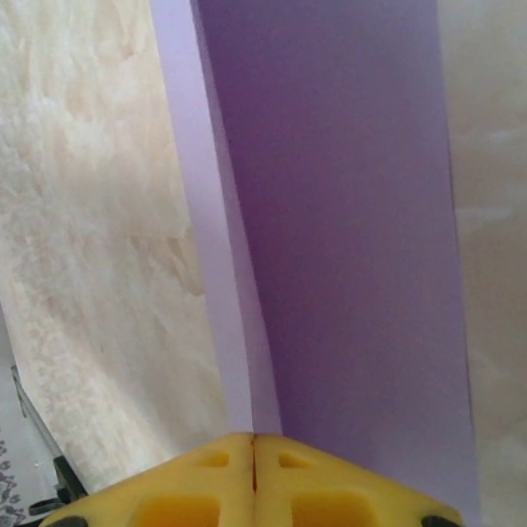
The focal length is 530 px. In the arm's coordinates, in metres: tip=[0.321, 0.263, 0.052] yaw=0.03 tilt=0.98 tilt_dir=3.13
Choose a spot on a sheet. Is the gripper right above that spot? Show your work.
Sheet: pixel (342, 204)
Going straight down, the gripper lands at: (398, 385)
Offset right in the image ≈ -0.020 m
Offset up in the image ≈ 0.036 m
Image right, in the arm's axes = (cos(yaw), sin(yaw)) = (cos(0.03), sin(0.03)) = (1.000, 0.030)
Image up, in the arm's axes = (-sin(yaw), cos(yaw)) = (-0.030, 1.000)
Move = offset right * image right + offset up * image up = -0.020 * (1.000, 0.030) + 0.036 * (-0.030, 1.000) = (-0.021, 0.035) m
Target = tip + move = (0.321, 0.263) + (-0.021, 0.035) = (0.300, 0.298) m
Distance to move = sqrt((-0.021)^2 + 0.035^2) = 0.041 m
Lined up (within 0.02 m)? 0.041 >= 0.02, so no
